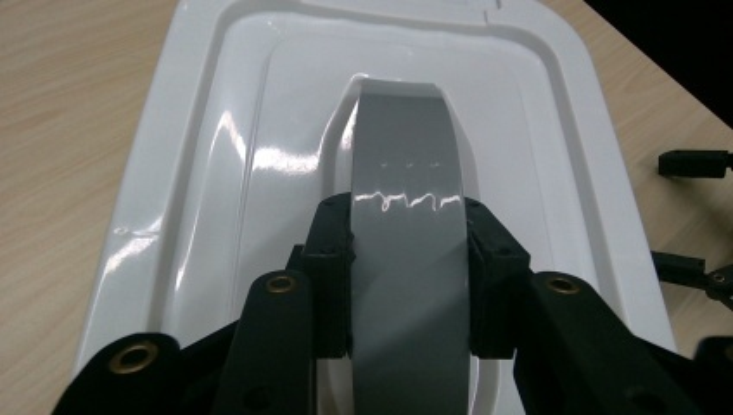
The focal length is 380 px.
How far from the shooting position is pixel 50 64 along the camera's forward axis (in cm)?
27.0

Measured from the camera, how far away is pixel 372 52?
0.149 metres

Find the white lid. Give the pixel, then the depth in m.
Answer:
(225,165), 0.111 m

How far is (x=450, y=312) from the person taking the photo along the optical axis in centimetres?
7.9

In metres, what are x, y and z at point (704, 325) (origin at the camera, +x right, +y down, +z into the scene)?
(0.244, 0.085, 0.270)

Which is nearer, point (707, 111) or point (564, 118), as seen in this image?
point (564, 118)

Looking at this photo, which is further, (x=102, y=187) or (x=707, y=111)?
(x=707, y=111)

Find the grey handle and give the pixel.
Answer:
(407, 173)

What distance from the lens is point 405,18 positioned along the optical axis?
0.158 m

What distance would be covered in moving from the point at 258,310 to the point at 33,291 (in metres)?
0.232

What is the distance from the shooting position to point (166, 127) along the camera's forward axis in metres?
0.104

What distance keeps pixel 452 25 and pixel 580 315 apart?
139 mm

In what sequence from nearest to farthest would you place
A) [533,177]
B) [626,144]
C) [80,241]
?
1. [533,177]
2. [80,241]
3. [626,144]

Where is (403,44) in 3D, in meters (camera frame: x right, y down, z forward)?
(0.015, -0.068, 0.156)

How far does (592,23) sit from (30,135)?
49.1cm

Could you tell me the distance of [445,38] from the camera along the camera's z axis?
6.37 inches

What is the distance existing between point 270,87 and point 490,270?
98mm

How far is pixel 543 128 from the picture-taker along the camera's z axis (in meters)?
0.149

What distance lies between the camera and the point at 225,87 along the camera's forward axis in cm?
12.5
